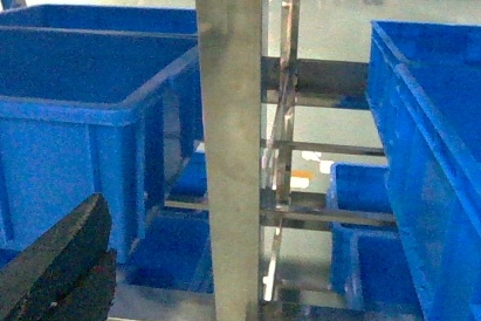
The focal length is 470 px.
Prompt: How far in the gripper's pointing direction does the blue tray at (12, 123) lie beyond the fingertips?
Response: About 289 mm along the axis.

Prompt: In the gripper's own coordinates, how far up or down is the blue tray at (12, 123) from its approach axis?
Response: Go 164 mm down.

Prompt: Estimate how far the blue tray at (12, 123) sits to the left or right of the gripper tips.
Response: 243 mm to the left or so.

